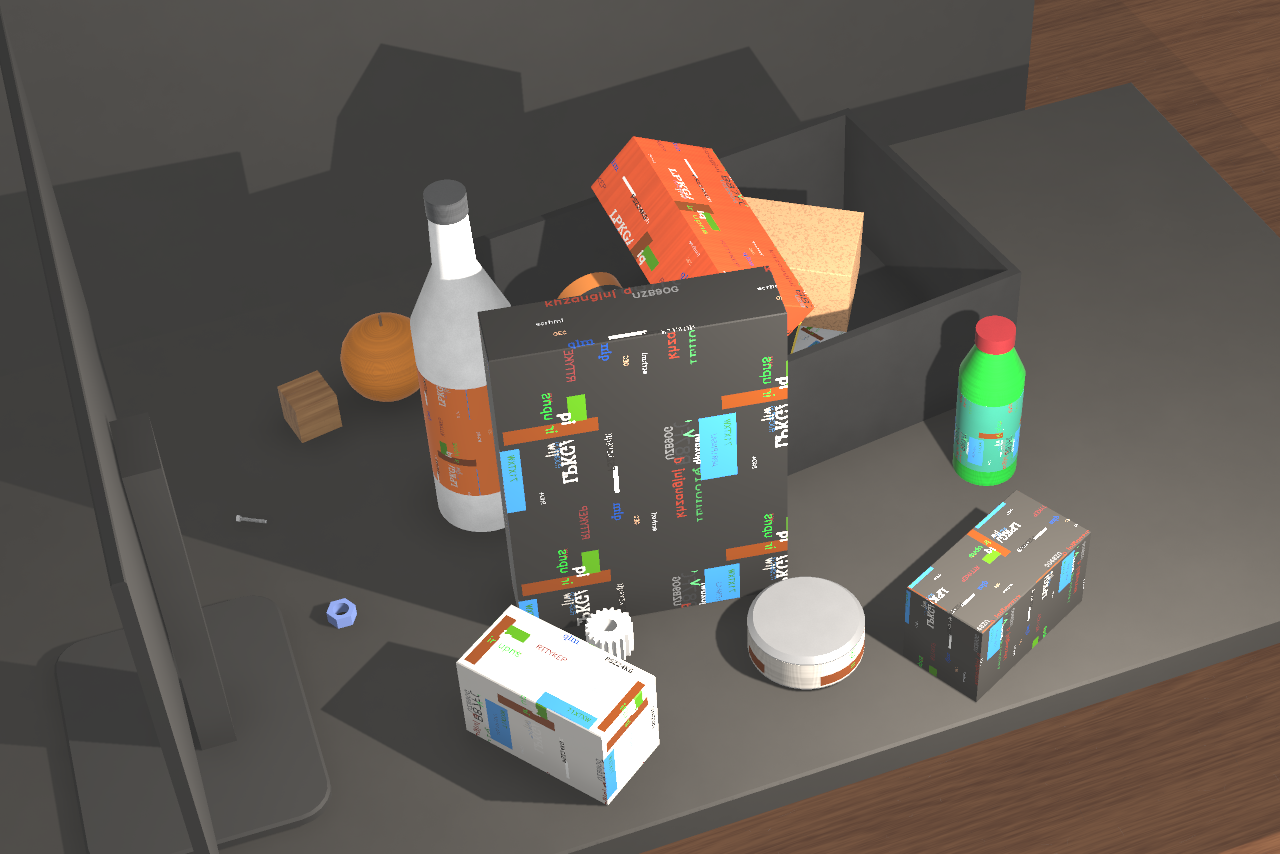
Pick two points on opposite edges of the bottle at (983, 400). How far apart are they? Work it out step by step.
Actual span ≈ 5.0 cm
Endpoints: (957, 398), (1022, 403)
Apparent span = sqrt((1022 - 957)^2 + (403 - 398)^2) = 65 px
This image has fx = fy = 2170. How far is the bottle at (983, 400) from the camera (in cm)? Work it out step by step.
Distance = focal length * actual span / apparent span = 2170 * 5.0 / 65 = 166.9 cm
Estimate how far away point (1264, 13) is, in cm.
324.8
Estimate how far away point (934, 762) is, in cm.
226.2
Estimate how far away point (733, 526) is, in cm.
157.6
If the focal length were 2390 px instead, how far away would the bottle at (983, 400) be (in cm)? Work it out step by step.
Distance = focal length * actual span / apparent span = 2390 * 5.0 / 65 = 183.8 cm
